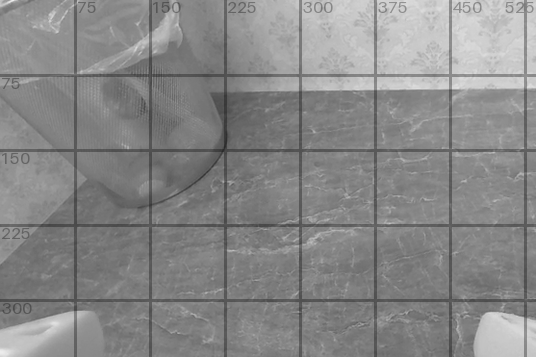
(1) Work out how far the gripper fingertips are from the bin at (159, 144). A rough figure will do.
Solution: 423 millimetres
